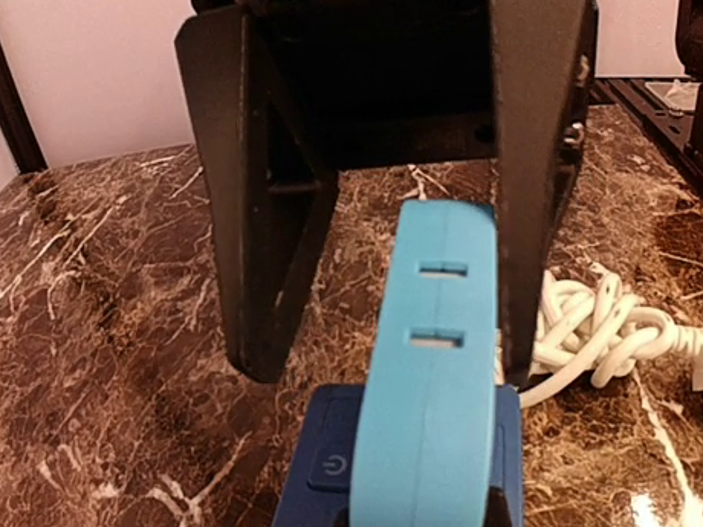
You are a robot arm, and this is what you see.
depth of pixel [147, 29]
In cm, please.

52.9 cm

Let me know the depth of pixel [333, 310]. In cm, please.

30.3 cm

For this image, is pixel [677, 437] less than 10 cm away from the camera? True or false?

False

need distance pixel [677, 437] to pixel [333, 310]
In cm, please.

19.8 cm

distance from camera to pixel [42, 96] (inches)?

23.1 in

